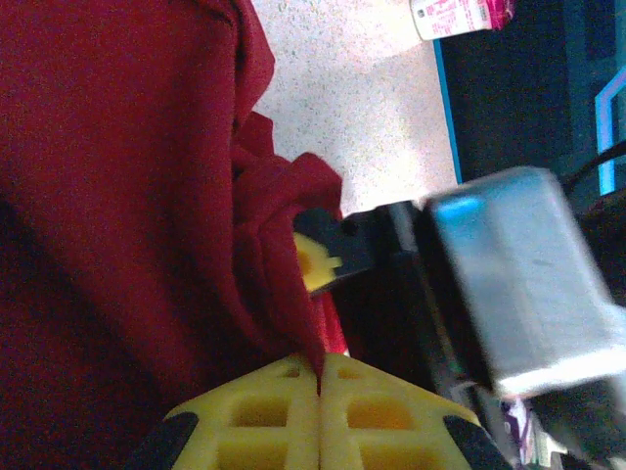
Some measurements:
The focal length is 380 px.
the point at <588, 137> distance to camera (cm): 57.9
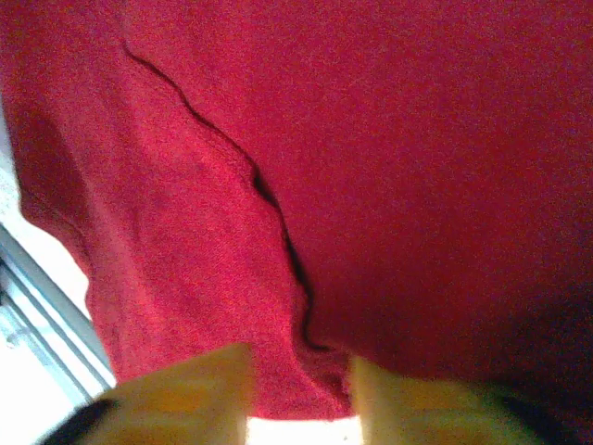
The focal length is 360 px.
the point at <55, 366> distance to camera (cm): 26.1
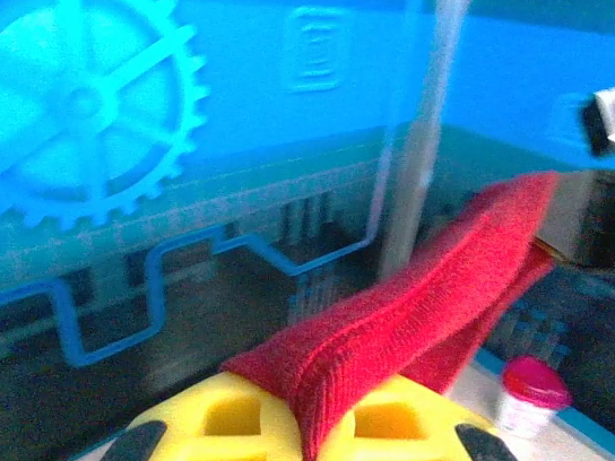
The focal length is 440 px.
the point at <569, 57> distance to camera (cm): 64.5
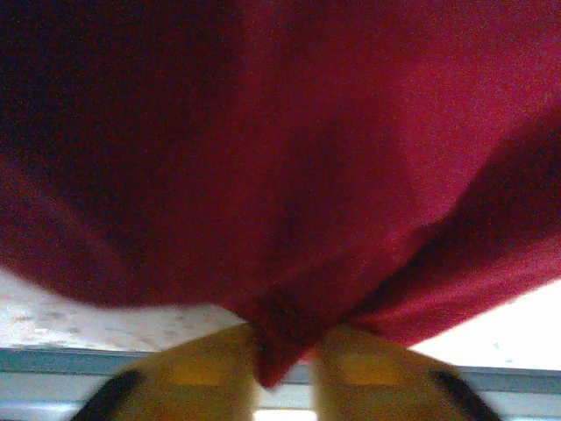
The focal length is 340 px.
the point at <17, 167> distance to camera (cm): 6.6
